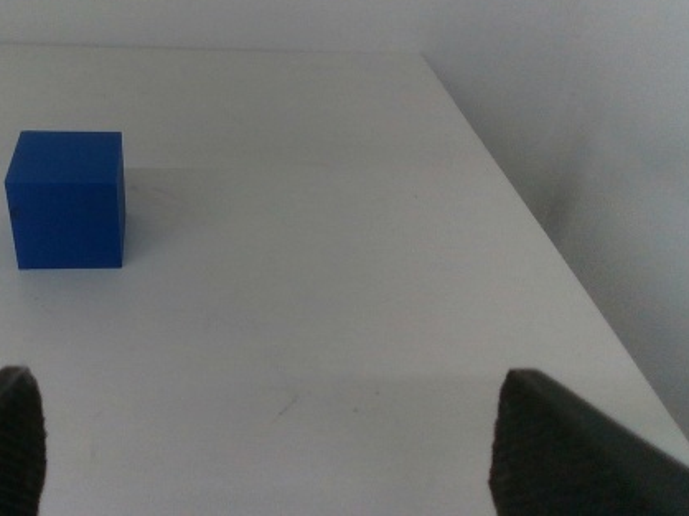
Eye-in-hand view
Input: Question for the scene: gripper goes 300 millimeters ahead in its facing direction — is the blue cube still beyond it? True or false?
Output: false
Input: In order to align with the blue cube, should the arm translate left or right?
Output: left
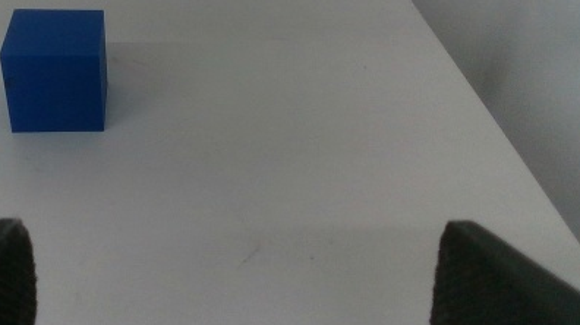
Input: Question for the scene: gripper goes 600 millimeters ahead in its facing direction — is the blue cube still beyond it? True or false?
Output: false
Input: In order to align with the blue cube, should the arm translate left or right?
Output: left
